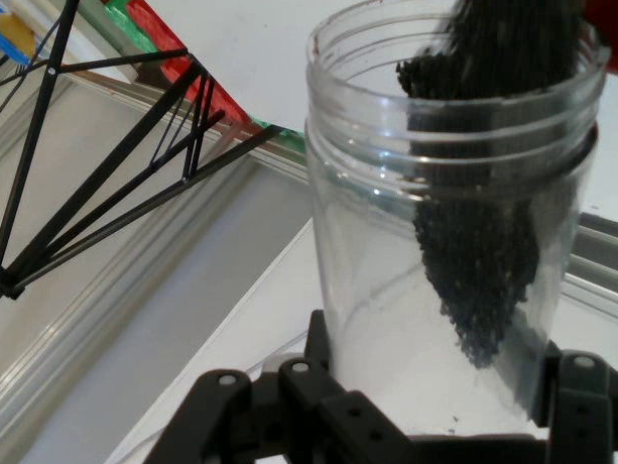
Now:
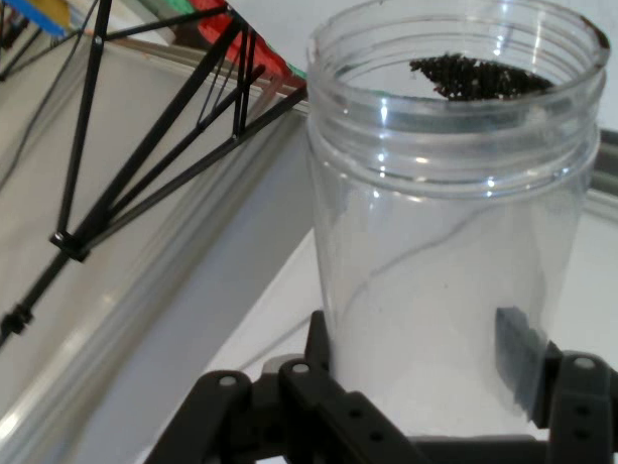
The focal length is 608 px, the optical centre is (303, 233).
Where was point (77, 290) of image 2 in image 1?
[13, 325]
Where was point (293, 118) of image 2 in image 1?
[249, 164]
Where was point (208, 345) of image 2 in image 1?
[143, 392]
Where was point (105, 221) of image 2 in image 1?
[44, 257]
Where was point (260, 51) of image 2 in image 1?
[220, 97]
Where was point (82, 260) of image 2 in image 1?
[15, 298]
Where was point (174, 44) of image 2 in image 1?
[136, 82]
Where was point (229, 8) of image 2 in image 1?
[189, 52]
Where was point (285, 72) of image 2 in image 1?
[245, 119]
